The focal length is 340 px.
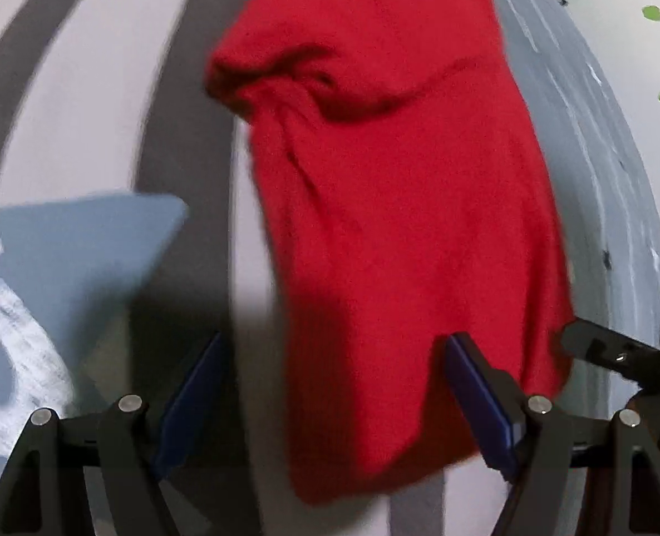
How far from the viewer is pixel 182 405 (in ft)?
0.27

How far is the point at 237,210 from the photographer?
12.9cm

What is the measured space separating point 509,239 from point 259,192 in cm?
11.9

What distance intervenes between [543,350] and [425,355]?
0.07m

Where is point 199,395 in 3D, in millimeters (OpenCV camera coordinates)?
(-39, 38, 92)

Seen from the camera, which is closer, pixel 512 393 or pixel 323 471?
pixel 512 393

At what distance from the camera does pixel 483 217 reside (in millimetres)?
150

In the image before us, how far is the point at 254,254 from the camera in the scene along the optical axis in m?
0.13

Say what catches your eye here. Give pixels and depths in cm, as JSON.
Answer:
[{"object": "bed cover", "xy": [68, 99], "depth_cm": 10.1}, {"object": "red garment", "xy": [402, 188], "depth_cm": 13.9}]

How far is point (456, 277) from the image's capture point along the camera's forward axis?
0.447 ft

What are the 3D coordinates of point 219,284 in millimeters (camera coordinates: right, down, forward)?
(-41, 6, 122)

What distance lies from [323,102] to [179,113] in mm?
62

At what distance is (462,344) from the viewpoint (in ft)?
0.36

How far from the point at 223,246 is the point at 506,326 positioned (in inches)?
4.94

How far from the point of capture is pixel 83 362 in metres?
0.09

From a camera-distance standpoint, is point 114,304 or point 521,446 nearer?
point 521,446

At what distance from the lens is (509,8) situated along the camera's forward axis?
0.38 m

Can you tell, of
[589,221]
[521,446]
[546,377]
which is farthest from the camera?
[589,221]
